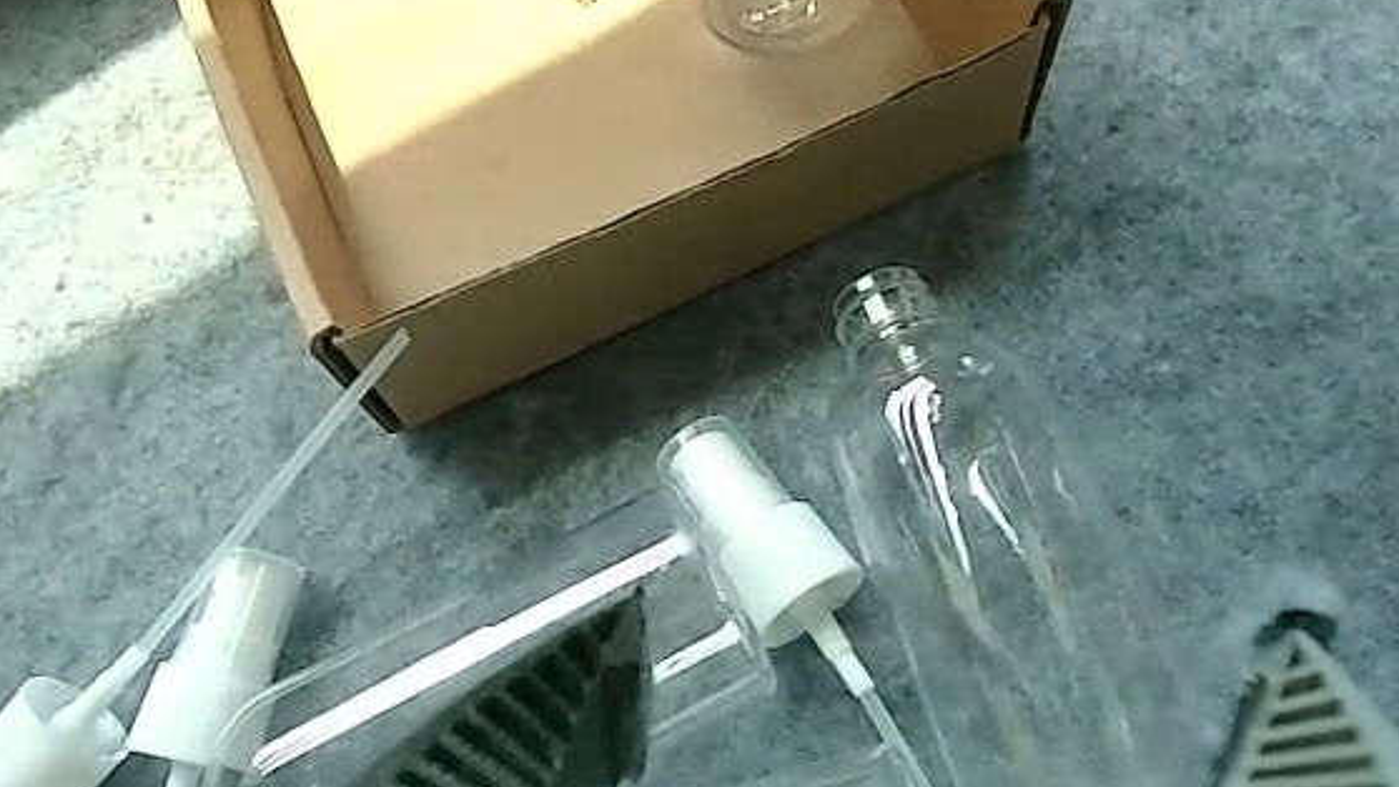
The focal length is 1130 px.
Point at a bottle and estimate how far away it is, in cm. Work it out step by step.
Location: (986, 547)
Opposite edges: (895, 616), (1105, 534)
Span in the image = √((1105 − 895)² + (616 − 534)²) = 225 px
Physical span ≈ 4.2 cm
Distance = focal length × physical span / span in the image = 1130 × 4.2 / 225 = 21.1 cm
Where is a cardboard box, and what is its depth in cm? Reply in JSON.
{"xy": [507, 151], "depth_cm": 26.3}
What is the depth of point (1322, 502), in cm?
20.7
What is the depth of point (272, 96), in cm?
25.9
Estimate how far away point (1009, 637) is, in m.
0.206
